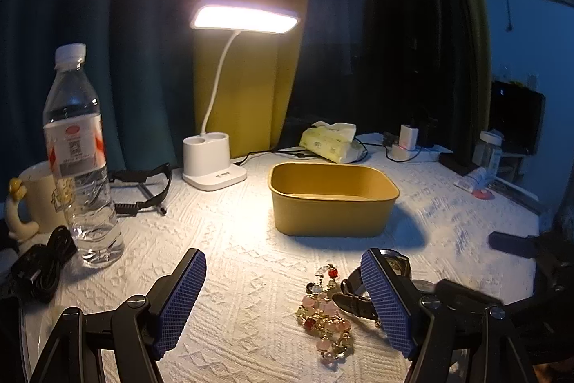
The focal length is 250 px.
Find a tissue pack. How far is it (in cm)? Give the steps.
Location: (329, 141)
Edges: (299, 140), (357, 144)
Size in the image = √((357 − 299)² + (144 − 140)²) = 58 px
Actual size ≈ 13.4 cm
Distance from the camera = focal length × actual size / size in the image = 250 × 13.4 / 58 = 57.8 cm
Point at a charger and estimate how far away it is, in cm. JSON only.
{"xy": [404, 141], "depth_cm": 58.7}
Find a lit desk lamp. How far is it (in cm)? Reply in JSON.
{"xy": [215, 160], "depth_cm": 43.9}
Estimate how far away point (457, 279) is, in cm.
21.8
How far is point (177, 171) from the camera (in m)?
0.472
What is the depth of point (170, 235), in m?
0.281
